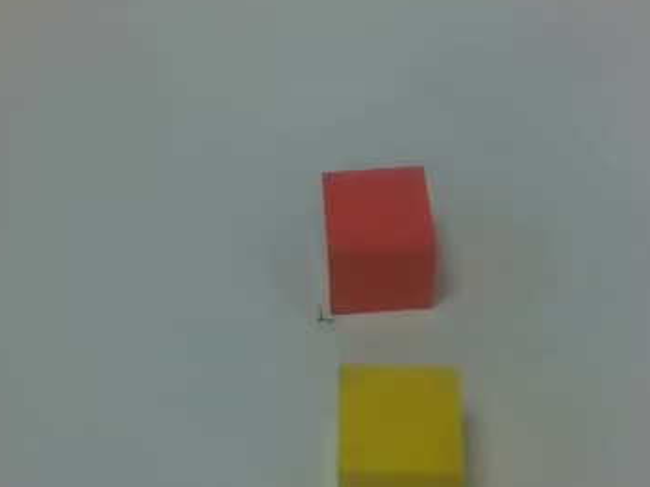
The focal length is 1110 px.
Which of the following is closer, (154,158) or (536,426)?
(536,426)

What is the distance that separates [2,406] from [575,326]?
8.64 inches

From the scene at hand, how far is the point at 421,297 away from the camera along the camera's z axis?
434 mm

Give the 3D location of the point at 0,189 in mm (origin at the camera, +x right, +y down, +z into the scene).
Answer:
(-142, -24, 487)

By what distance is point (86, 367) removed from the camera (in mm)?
423

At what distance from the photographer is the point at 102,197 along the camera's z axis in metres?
0.48

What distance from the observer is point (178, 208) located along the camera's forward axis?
0.48 meters

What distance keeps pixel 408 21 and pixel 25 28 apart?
0.625ft

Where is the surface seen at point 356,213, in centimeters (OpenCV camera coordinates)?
(1.2, -1.1, 42.0)

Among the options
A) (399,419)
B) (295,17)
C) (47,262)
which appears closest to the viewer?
(399,419)

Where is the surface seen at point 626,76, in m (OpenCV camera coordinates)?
(0.137, -0.076, 0.523)

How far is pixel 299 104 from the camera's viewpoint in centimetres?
51.8

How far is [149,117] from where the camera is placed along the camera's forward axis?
1.686 feet

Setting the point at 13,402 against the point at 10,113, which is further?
the point at 10,113

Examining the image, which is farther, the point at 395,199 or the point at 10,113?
the point at 10,113

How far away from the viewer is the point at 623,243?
18.04 inches

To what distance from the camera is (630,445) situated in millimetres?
399

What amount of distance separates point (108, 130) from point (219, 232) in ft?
0.27

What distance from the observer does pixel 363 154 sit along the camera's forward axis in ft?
1.63

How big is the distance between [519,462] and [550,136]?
16.5 centimetres

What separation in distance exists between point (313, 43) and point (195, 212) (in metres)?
0.12

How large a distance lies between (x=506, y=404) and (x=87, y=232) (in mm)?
188

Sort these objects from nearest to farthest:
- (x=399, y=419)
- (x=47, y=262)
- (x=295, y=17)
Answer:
(x=399, y=419), (x=47, y=262), (x=295, y=17)
